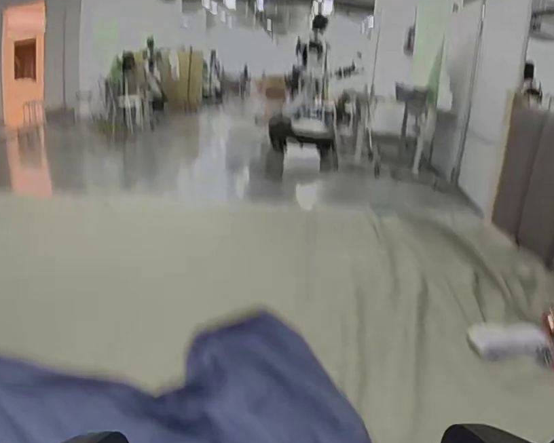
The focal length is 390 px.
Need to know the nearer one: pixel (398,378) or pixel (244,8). Pixel (398,378).
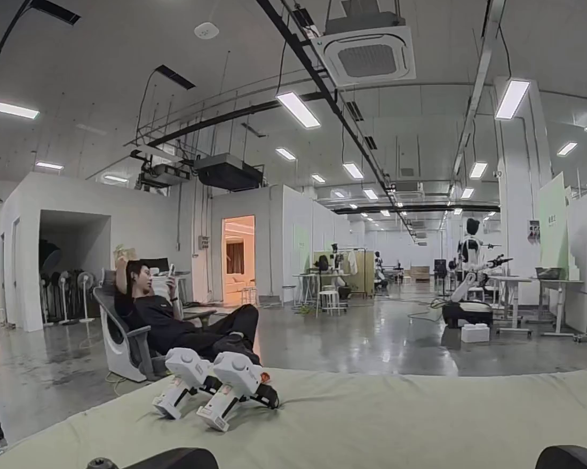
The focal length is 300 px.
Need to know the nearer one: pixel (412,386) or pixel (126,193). Pixel (412,386).
